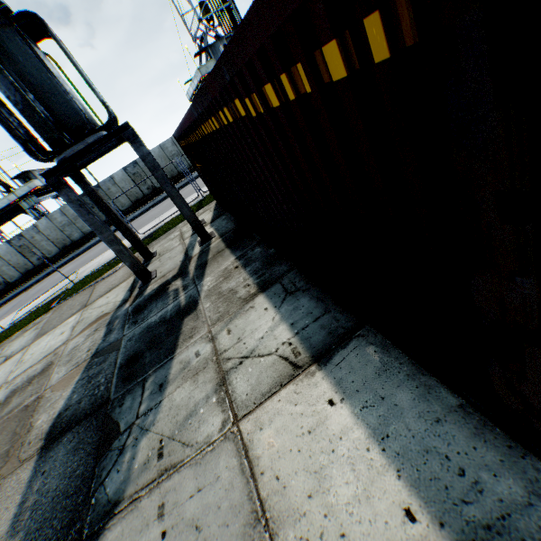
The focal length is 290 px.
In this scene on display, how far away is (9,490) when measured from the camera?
430cm

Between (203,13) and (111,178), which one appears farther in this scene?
(203,13)

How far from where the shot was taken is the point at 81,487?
11.9 ft

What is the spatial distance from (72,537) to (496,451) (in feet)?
13.8

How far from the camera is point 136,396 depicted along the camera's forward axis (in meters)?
4.53

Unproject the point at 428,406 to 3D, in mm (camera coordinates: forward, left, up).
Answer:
(2408, -1318, -1130)

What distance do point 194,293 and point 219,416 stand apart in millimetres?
3390

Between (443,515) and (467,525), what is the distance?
0.13 m

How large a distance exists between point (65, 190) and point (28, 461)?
5.80 m

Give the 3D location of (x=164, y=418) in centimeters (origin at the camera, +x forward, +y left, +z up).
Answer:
(384, 141, -197)

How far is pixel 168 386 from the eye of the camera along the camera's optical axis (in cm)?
433

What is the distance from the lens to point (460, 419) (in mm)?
2230

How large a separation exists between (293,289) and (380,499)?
9.53 feet

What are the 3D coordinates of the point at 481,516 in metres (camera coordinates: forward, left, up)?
(1.80, -1.31, -1.53)

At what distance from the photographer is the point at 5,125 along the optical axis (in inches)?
265

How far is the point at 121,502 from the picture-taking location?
318 centimetres

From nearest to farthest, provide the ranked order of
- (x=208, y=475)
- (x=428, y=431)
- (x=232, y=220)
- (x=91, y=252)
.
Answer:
(x=428, y=431), (x=208, y=475), (x=232, y=220), (x=91, y=252)

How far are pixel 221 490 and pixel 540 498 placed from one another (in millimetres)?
2414

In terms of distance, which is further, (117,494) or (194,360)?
(194,360)

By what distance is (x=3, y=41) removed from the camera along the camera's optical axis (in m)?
5.80

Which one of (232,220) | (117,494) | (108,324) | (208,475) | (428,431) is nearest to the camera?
(428,431)

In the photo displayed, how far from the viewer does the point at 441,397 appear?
2413 millimetres

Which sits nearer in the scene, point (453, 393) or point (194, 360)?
point (453, 393)
